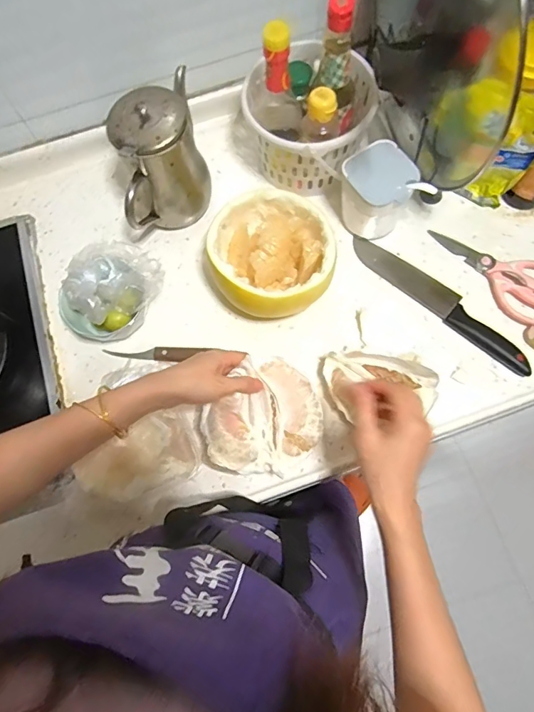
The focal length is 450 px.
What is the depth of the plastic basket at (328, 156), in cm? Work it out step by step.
Edge pixels: (309, 40), (309, 196)
True span ≈ 21.6 cm
Span in the image = 196 - 40 = 156 px
Depth = focal length · true span / span in the image = 450 · 21.6 / 156 = 62.3 cm
